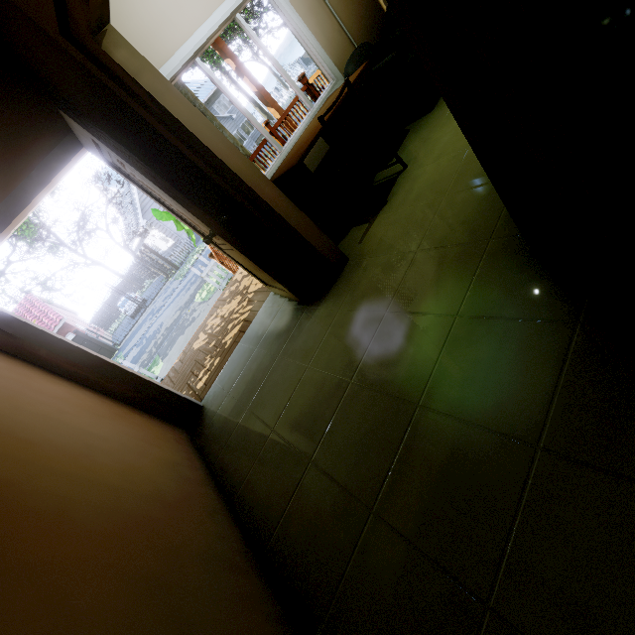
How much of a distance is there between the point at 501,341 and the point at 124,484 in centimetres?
190

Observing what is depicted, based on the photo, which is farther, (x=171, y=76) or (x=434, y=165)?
(x=171, y=76)

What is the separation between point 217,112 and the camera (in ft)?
107

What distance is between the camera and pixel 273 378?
2.59m

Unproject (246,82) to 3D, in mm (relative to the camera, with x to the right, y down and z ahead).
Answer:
(-1413, -4674, 6324)

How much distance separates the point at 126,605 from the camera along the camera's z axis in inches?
37.1

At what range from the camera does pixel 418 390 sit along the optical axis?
1.54 meters

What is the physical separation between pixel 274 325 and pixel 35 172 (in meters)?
2.27

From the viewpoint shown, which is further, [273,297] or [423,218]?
[273,297]

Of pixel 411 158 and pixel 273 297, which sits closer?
pixel 411 158

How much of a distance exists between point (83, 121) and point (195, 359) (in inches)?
120

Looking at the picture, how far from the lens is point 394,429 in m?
1.51

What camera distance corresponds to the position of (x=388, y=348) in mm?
1841

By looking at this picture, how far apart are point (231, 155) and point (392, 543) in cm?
239

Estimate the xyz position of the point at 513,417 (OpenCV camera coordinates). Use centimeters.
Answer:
(73, 37, 118)

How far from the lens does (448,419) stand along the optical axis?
1.35 m

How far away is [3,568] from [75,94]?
2.98 m

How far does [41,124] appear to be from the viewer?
2.52 meters

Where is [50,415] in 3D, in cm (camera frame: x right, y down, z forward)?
(-156, 57, 185)

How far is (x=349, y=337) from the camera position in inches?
85.2

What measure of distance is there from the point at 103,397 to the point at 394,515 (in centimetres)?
257

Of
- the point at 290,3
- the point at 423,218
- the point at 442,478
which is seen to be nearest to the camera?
the point at 442,478

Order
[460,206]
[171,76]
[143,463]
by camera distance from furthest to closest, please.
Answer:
[171,76]
[460,206]
[143,463]
